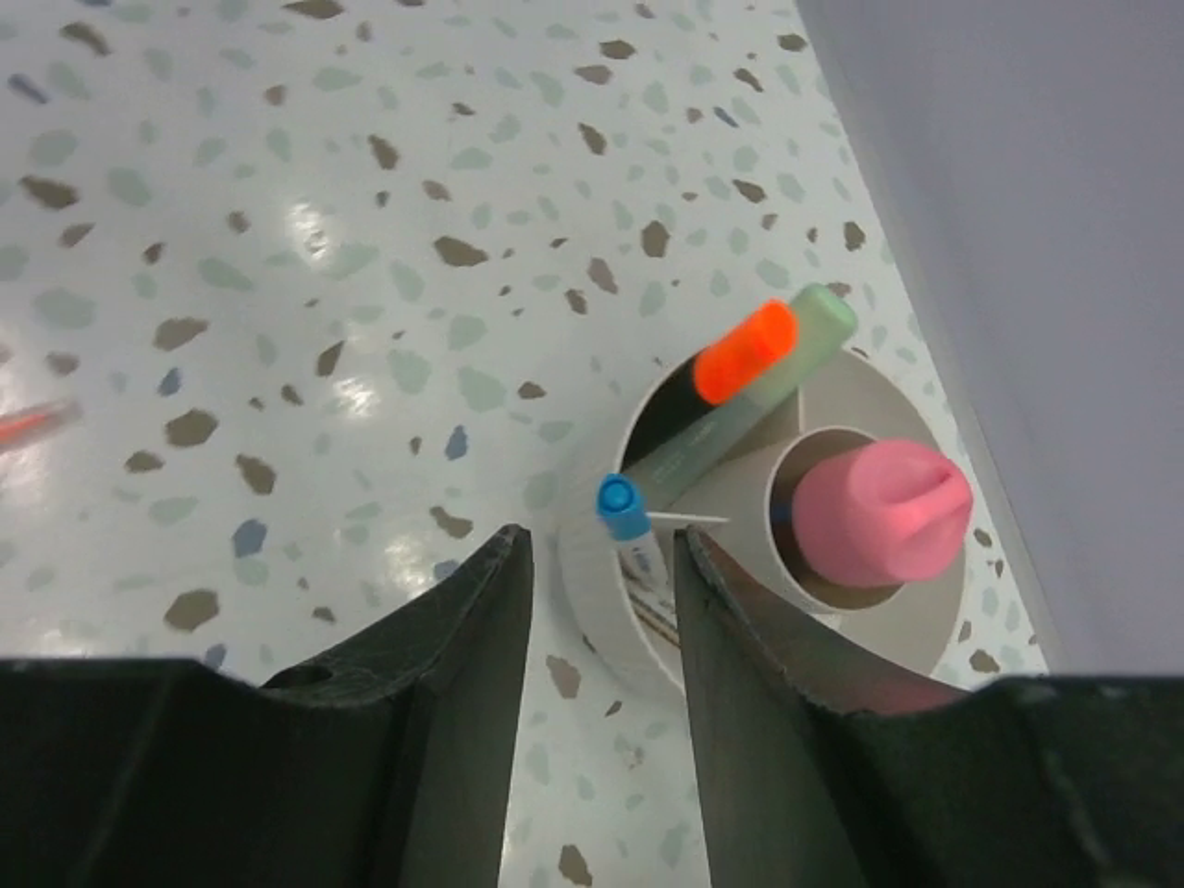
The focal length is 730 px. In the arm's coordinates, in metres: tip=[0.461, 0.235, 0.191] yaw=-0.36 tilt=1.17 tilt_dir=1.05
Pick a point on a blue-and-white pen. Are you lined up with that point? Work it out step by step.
Blue-and-white pen: at (618, 500)
Where the gripper would land if lowered straight down: (464, 598)
Error right in the picture ≈ 0.017 m
Error up in the picture ≈ 0.016 m
Picture right, in the arm's axes = (cos(yaw), sin(yaw)) = (cos(-0.36), sin(-0.36)) = (0.936, -0.352)
Picture up, in the arm's axes = (-sin(yaw), cos(yaw)) = (0.352, 0.936)
Move = error right × picture right + error up × picture up = 0.017 × (0.936, -0.352) + 0.016 × (0.352, 0.936) = (0.022, 0.009) m
New position = tip + move = (0.461, 0.235) + (0.022, 0.009) = (0.483, 0.244) m
Length of the move = √(0.022² + 0.009²) = 0.024 m
Lined up (within 0.02 m)? 0.024 ≥ 0.02, so no
